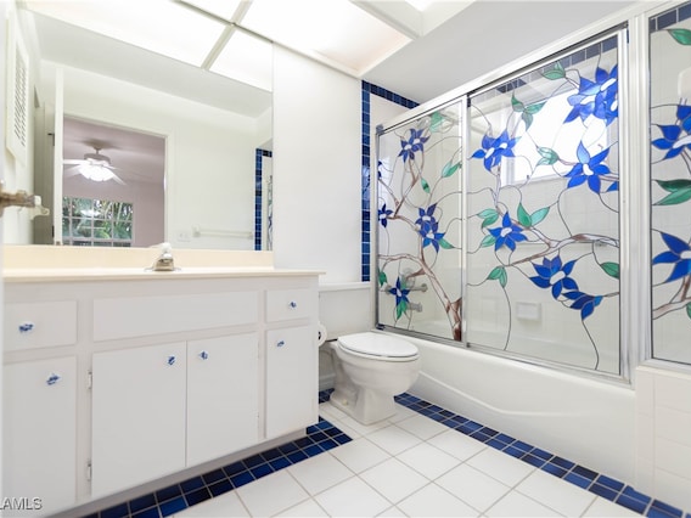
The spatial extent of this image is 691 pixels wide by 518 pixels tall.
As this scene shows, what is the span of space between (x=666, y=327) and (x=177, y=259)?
2.15m

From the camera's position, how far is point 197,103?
1.83 meters

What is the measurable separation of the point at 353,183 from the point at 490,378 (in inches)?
61.9

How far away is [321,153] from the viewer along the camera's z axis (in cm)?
229

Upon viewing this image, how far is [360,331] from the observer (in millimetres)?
2431

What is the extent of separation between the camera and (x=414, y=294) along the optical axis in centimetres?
237

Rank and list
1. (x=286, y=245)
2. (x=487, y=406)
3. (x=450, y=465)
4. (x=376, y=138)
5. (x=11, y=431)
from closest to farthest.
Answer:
(x=11, y=431)
(x=450, y=465)
(x=487, y=406)
(x=286, y=245)
(x=376, y=138)

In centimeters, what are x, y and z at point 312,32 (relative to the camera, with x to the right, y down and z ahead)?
(-21, -142, 206)

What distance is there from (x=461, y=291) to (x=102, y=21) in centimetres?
231

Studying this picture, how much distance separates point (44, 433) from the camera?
1010mm

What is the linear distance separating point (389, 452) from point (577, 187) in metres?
1.53

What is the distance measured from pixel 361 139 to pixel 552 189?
1.37 metres

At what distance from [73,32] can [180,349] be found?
1491 millimetres

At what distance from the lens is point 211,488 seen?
4.25 ft

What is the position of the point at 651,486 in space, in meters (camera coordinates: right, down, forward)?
(1.13, 0.84, 1.21)

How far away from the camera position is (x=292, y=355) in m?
1.55

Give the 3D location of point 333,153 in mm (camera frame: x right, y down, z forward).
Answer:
(-82, -750, 2354)

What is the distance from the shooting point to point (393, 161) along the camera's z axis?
2518 mm

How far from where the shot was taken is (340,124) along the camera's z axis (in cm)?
238

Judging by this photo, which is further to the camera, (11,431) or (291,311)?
(291,311)

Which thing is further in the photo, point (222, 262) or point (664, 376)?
point (222, 262)

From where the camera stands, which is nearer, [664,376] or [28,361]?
[28,361]

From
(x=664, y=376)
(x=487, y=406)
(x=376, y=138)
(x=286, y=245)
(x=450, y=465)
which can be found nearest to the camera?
(x=664, y=376)
